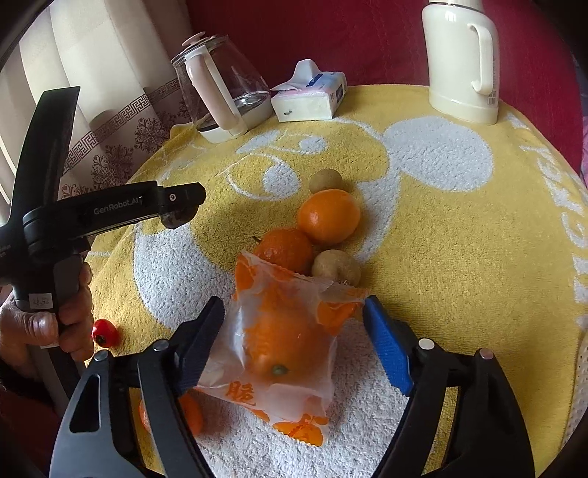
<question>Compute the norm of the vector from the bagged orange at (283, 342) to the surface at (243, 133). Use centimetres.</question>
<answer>~34.3 cm</answer>
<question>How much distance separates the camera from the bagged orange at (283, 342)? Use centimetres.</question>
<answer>~8.2 cm</answer>
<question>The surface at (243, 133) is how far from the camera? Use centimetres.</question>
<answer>~33.7 cm</answer>
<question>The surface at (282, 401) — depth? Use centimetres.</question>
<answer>~8.0 cm</answer>
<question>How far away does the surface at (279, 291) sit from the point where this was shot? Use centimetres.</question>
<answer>~9.5 cm</answer>
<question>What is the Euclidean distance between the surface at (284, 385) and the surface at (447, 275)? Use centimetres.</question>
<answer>~11.5 cm</answer>
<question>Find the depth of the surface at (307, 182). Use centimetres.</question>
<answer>~21.1 cm</answer>
